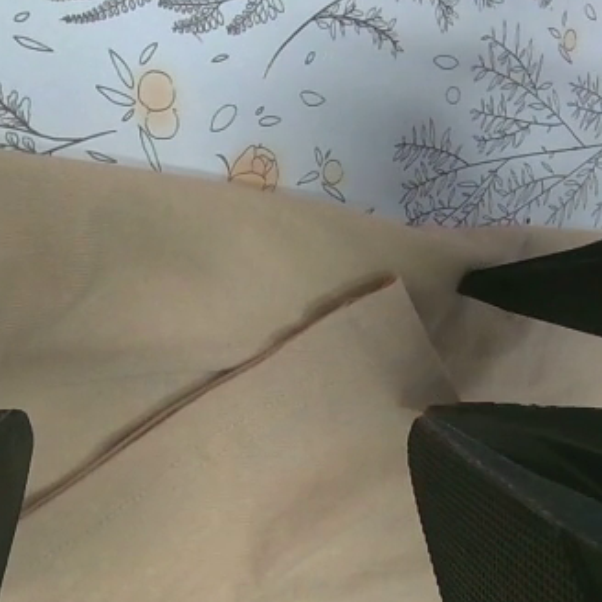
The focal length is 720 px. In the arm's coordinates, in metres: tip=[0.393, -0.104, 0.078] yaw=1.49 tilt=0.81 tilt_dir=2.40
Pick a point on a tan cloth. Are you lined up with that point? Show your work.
Tan cloth: pixel (224, 355)
Spot straight below the gripper: (110, 366)
Gap right in the picture ≈ 0.035 m
Gap up in the picture ≈ -0.001 m
Picture right, in the arm's axes = (cos(yaw), sin(yaw)) = (cos(1.49), sin(1.49)) = (0.081, 0.997)
Picture up, in the arm's axes = (-sin(yaw), cos(yaw)) = (-0.997, 0.081)
Move = gap right × picture right + gap up × picture up = 0.035 × (0.081, 0.997) + (-0.001) × (-0.997, 0.081) = (0.004, 0.035) m
New position = tip + move = (0.393, -0.104) + (0.004, 0.035) = (0.397, -0.069) m
Length of the move = √(0.004² + 0.035²) = 0.035 m
Lined up (within 0.02 m)? 0.035 ≥ 0.02, so no
